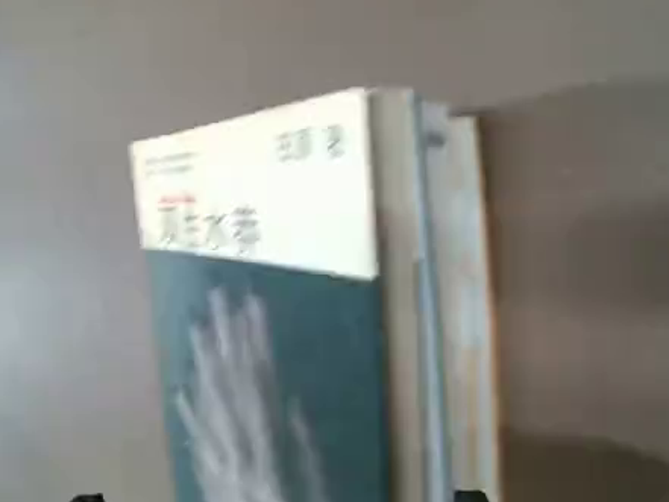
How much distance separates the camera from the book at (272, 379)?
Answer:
21.1 centimeters.
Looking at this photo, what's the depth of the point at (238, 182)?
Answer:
21.2 centimeters.
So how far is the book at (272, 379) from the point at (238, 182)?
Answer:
7.2 centimeters.
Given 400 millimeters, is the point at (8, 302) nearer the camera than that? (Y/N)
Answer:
N.
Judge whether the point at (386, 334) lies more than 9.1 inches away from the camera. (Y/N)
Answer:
N.
